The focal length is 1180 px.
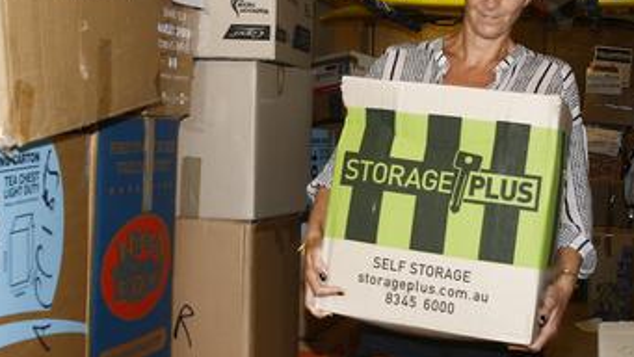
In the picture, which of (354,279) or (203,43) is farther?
(203,43)

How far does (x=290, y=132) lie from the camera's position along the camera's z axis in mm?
3027

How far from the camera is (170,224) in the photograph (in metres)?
2.62

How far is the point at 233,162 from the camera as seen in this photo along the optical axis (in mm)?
2772

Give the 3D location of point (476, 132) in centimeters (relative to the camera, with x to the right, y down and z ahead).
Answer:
(27, -8, 199)

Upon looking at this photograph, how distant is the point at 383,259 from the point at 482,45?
55 centimetres

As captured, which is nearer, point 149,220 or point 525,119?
point 525,119

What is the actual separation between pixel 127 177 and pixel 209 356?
24.0 inches

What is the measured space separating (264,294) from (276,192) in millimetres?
255

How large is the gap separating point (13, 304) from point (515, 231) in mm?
820

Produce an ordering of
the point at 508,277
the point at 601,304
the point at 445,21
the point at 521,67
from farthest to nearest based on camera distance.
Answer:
the point at 445,21
the point at 601,304
the point at 521,67
the point at 508,277

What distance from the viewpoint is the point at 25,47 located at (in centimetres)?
175

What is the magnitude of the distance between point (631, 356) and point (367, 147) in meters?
0.56

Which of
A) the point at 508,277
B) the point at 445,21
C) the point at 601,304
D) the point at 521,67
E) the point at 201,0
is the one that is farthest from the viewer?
the point at 445,21

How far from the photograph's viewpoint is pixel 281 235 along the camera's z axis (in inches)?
117

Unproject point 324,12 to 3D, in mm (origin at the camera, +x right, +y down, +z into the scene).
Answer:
(49, -1095, 7713)

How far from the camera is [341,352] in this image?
3614 mm

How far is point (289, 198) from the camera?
9.93 ft

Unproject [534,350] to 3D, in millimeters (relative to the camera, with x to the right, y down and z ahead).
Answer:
(382, 302, 2094)

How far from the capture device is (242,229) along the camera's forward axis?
109 inches

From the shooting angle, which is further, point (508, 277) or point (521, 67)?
point (521, 67)

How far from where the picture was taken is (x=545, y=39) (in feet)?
41.3

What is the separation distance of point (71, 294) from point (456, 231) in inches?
26.9
